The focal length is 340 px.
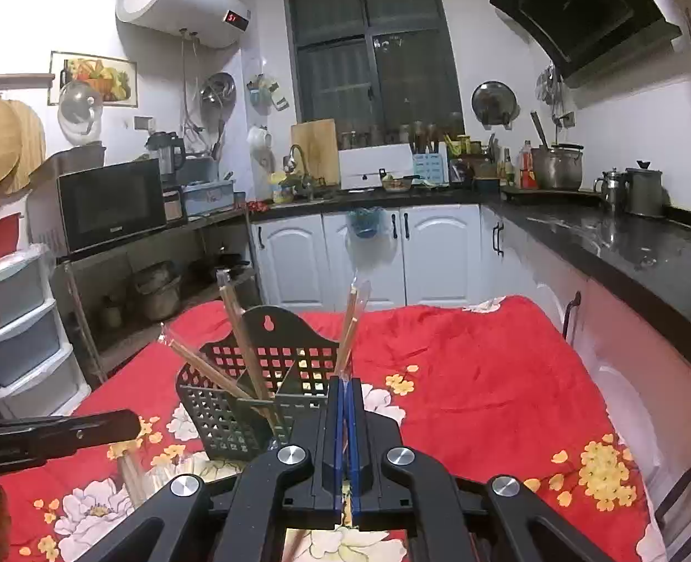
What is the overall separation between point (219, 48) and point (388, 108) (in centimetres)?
125.3

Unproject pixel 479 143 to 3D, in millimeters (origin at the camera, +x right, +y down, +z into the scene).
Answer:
(825, -866, 1876)

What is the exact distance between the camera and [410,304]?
1818 mm

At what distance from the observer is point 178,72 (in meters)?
1.628

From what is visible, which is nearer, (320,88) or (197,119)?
(197,119)

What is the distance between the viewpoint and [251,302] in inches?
76.18

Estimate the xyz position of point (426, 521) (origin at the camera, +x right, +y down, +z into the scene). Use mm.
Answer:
(17, 48, 55)

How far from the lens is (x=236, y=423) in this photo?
1.013 ft

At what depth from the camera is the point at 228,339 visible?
14.18 inches

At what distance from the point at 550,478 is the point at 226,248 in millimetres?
1970

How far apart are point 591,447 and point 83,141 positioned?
5.944 feet

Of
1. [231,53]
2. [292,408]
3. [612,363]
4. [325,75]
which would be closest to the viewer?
[292,408]

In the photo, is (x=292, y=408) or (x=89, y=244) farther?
(x=89, y=244)

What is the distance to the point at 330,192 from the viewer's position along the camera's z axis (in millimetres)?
2208

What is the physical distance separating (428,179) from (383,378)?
1856 millimetres

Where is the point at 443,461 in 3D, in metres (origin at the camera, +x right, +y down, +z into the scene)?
(0.099, 0.178, 0.293)

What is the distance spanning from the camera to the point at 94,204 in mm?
858

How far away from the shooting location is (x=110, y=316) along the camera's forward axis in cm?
114.1

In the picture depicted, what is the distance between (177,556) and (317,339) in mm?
301

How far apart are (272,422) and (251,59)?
2440mm

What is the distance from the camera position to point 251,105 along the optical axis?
6.642 ft

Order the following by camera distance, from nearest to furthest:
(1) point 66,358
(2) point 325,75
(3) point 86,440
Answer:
(3) point 86,440
(1) point 66,358
(2) point 325,75
